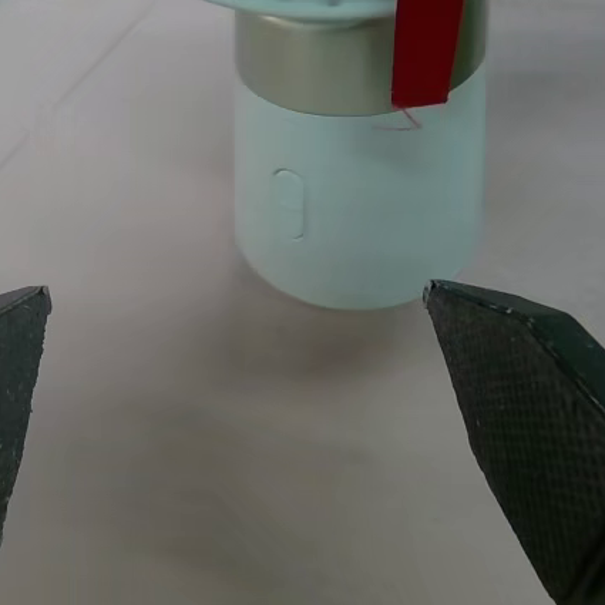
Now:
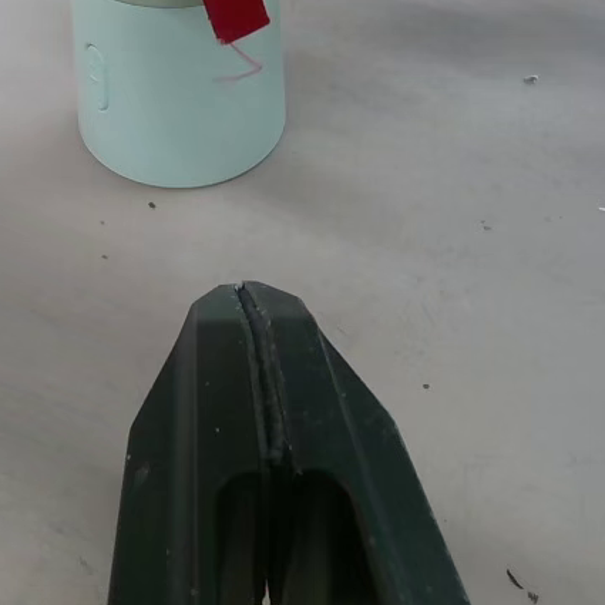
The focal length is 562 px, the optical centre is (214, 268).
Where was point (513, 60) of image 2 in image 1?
[592, 69]
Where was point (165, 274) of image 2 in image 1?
[335, 335]
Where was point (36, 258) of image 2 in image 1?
[215, 339]
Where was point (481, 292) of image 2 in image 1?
out of view
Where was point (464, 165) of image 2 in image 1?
[577, 184]
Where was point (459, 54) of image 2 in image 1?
[537, 73]
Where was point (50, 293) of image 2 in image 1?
[239, 370]
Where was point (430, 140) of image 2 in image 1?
[537, 164]
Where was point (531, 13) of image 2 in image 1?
[596, 17]
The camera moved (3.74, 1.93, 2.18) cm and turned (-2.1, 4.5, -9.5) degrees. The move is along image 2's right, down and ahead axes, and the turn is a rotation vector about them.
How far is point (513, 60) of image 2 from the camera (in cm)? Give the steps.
Match in image 1: (592, 69)
Lens distortion: too large to triangulate
Depth by eye: about 25.2 cm
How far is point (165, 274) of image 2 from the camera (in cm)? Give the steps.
Match in image 1: (335, 335)
Lens distortion: small
With the camera's turn undone = (335, 335) rotated by (2.1, -4.5, 9.5) degrees = (279, 329)
Shift in x = 279 - 165 = 114 px
Pixels from centre = 279 - 214 = 65 px
Depth = (focal length * move right - pixels from centre * move ahead) / shift = (562 * 3.74 - 65 * 2.18) / 114 = (2101.88 - 141.7) / 114 = 1960.18 / 114 = 17.2 cm
